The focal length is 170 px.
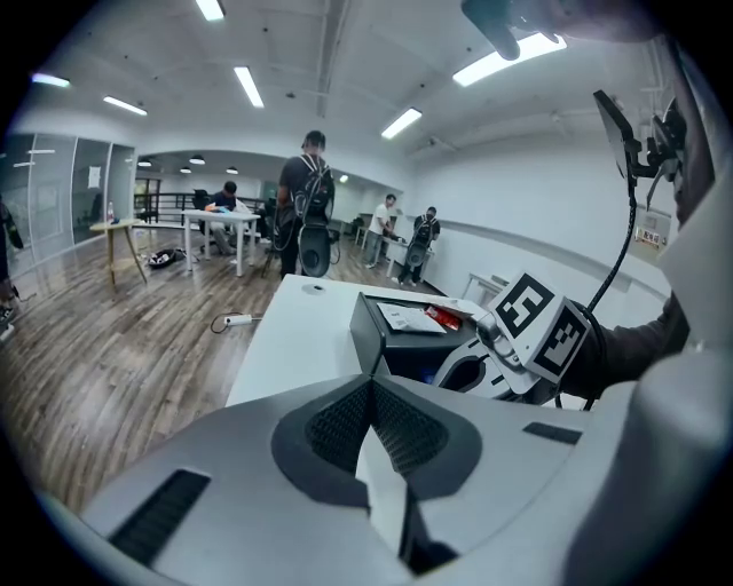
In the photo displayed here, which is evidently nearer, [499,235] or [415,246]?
[499,235]

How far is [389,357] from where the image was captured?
8.13 inches

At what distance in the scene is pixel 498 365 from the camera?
0.143 m

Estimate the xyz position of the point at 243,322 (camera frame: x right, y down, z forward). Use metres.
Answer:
(-1.022, 0.255, 1.225)

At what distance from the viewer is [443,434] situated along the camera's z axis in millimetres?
48

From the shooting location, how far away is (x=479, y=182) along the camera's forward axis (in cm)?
238.7

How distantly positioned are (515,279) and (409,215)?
4.687 metres

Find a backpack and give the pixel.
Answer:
[307, 206]

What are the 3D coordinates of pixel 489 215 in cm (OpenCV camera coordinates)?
(188.6, -118.0, 226.7)

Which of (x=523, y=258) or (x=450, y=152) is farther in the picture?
(x=450, y=152)

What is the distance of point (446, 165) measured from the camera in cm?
305.3

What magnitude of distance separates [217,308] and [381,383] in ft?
5.955

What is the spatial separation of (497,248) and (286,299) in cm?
283.3

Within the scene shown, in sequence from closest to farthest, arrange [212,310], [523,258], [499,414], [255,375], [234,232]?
[499,414]
[255,375]
[212,310]
[523,258]
[234,232]

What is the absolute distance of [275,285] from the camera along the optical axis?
6.395 ft

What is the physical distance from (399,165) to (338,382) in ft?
16.880

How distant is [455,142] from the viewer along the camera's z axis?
2.588 meters

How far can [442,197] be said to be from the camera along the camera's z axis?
10.539 ft
